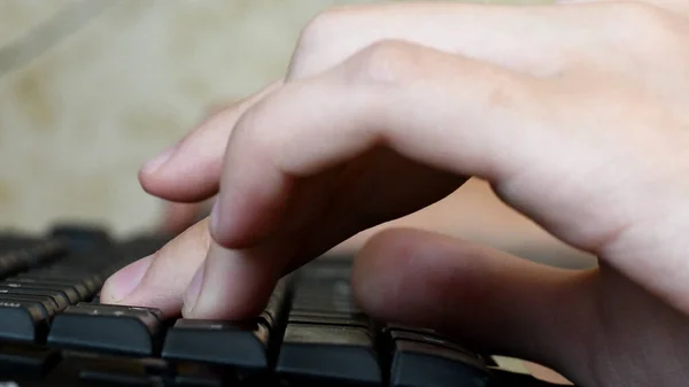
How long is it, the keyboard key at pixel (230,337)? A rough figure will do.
2 cm
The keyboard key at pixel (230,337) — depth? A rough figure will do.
20 cm
